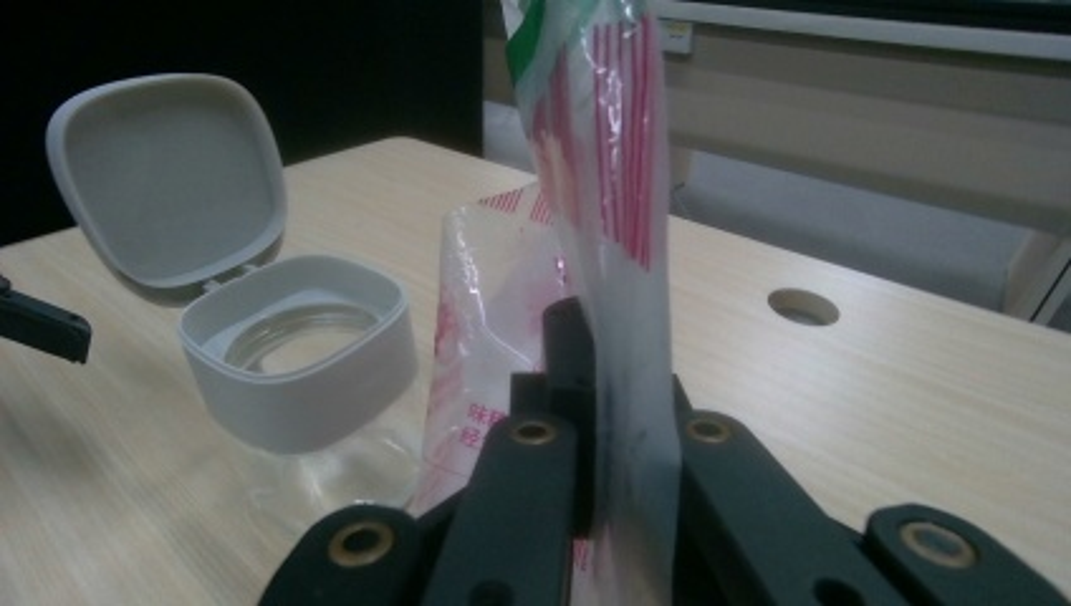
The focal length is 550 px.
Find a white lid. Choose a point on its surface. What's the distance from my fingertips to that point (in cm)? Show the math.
Where the fingertips would meet: at (577, 345), depth ~ 11.2 cm
White lid: at (165, 162), depth ~ 19.9 cm
Ahead = object depth - fingertip depth = 19.9 - 11.2 = 8.7 cm
Right of the fingertips ~ -14.4 cm
Down from the fingertips ~ -6.0 cm
Straight-line distance = sqrt(ahead**2 + right**2 + down**2) = sqrt(8.7**2 + (-14.4)**2 + (-6.0)**2) = 17.9 cm
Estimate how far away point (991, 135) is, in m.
1.243
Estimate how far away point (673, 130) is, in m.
1.751
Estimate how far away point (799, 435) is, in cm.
29.9
